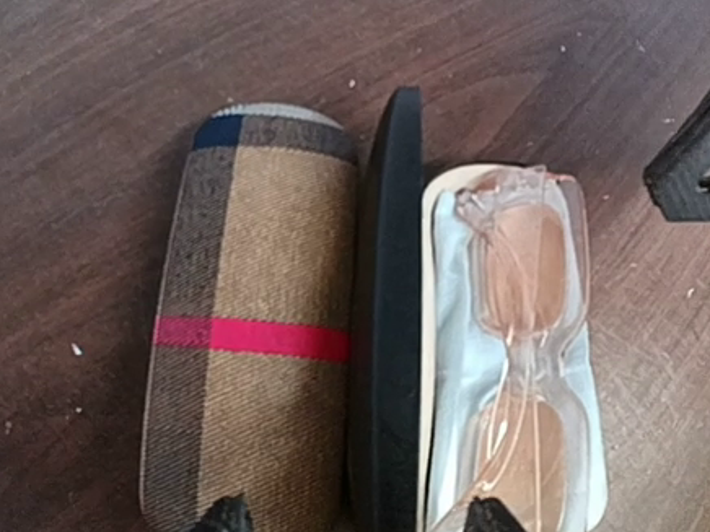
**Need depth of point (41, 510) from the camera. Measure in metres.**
Point (41, 510) sits about 0.157 metres away.

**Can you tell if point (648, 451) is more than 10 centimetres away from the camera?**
yes

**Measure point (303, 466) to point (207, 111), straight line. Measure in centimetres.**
About 14.9 centimetres.

